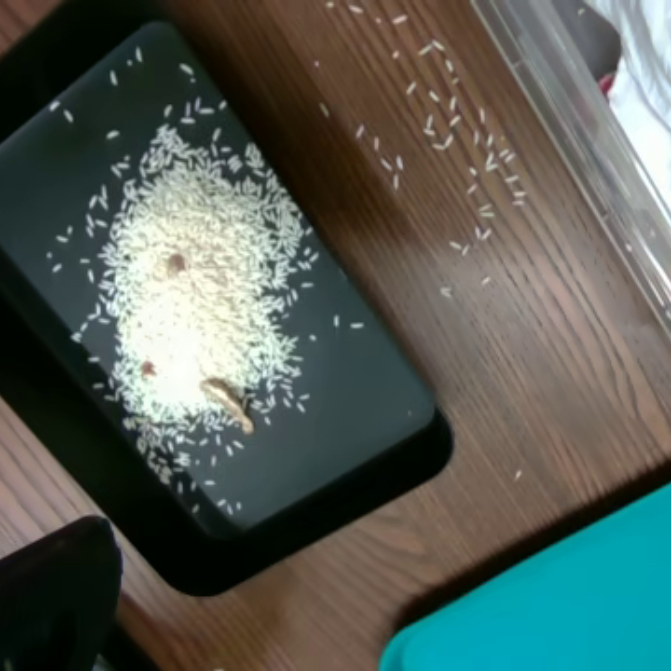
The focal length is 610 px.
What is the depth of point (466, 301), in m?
0.32
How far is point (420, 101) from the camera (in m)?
0.29
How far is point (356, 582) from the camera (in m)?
0.38
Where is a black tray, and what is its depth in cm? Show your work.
Pixel: (369, 438)
Opposite edges: (31, 428), (293, 201)
Size in the image = √((293 − 31)² + (428 − 201)²) = 347 px
Actual size ≈ 18.2 cm
Depth = focal length × actual size / size in the image = 610 × 18.2 / 347 = 32.0 cm
